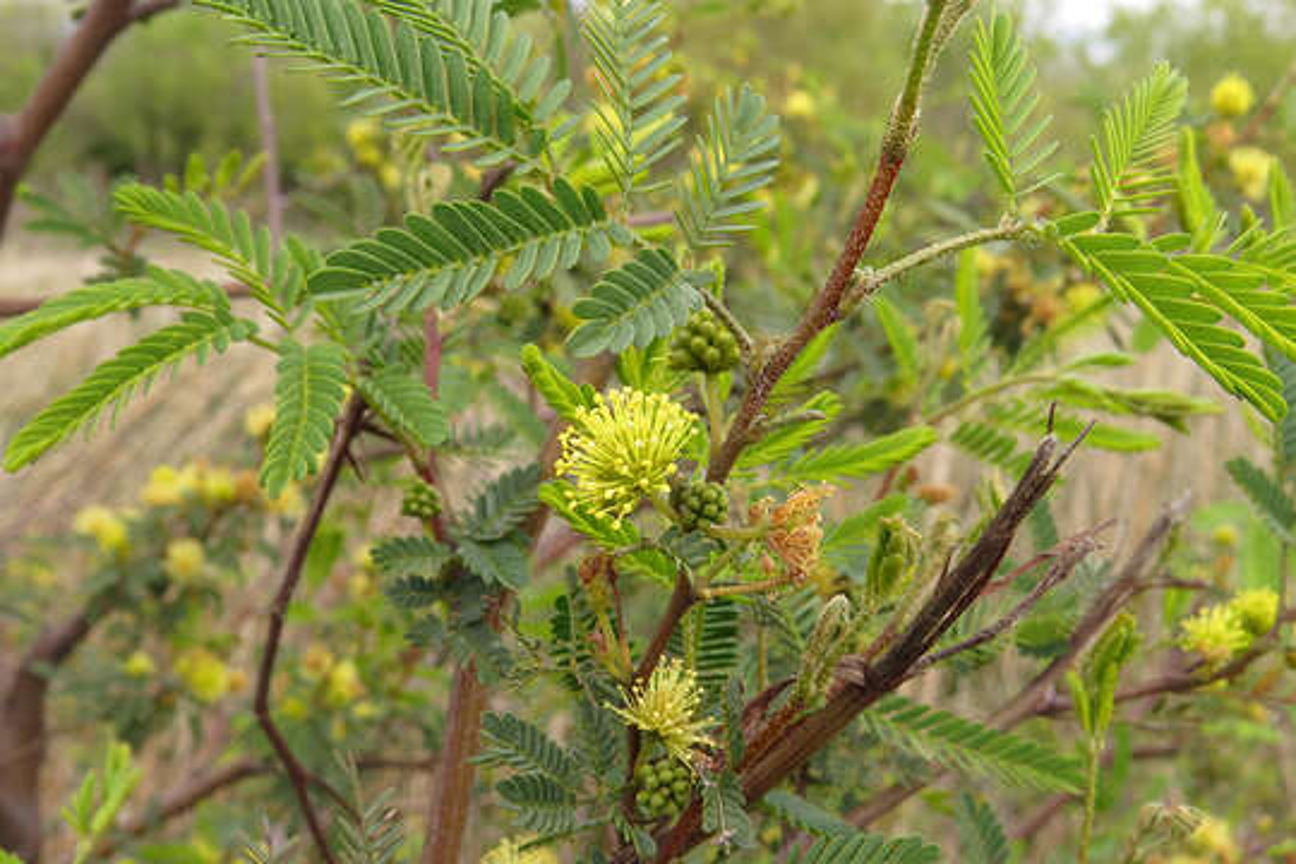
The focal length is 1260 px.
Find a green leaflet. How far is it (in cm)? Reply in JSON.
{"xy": [469, 248], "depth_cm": 15.6}
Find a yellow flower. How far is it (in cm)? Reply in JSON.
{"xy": [622, 450], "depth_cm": 15.5}
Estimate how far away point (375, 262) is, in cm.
15.1
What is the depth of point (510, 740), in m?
0.174
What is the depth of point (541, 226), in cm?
15.7
